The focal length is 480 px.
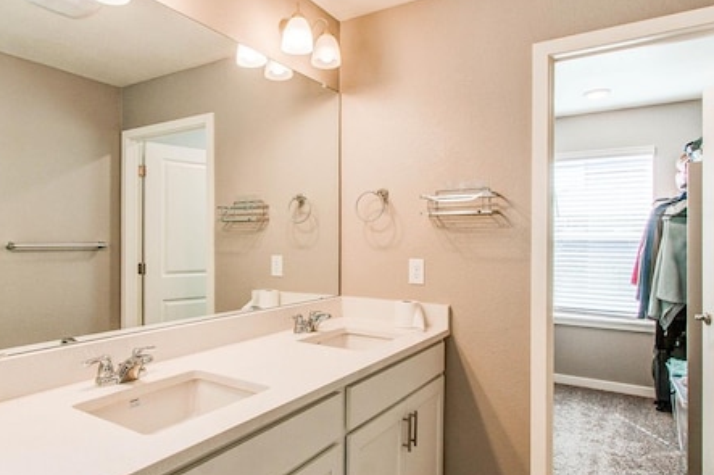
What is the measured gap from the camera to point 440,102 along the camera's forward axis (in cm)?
231

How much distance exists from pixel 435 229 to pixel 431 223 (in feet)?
0.13

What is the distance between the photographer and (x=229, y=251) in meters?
1.99

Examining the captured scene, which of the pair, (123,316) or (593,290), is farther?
(593,290)

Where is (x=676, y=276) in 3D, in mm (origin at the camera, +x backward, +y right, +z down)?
(-3709, 2247, 280)

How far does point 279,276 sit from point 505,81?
4.33 ft

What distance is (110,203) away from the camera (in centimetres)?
146

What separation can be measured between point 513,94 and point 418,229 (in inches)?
28.0

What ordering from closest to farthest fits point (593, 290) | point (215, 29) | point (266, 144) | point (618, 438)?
point (215, 29)
point (266, 144)
point (618, 438)
point (593, 290)

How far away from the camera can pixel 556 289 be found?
4709 millimetres

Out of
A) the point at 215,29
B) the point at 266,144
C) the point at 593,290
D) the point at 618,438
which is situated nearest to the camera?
the point at 215,29

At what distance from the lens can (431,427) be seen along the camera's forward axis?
2.13m

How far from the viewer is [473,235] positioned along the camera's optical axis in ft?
7.33

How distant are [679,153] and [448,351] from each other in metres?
3.17

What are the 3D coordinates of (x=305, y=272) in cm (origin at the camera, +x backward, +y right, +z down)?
(-237, -26, 18)

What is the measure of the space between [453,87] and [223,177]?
1129 millimetres

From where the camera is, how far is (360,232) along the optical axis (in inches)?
98.9

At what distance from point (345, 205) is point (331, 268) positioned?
0.34m

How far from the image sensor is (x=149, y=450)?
0.89 metres

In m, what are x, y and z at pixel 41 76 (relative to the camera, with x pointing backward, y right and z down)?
(-1.28, -0.89, -0.46)

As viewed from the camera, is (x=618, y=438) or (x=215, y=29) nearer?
(x=215, y=29)

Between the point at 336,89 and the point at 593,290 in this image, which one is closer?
the point at 336,89

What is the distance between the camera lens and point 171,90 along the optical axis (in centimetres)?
168
